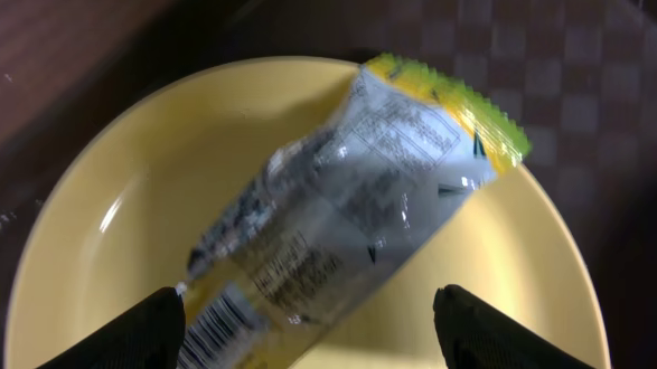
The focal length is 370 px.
[INFO] lateral move to align with the yellow plate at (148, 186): 0.06 m to the left
[INFO] the yellow plate vertical alignment error from the tool axis, hand camera: 0.01 m up
[INFO] the yellow plate observed depth: 0.14 m
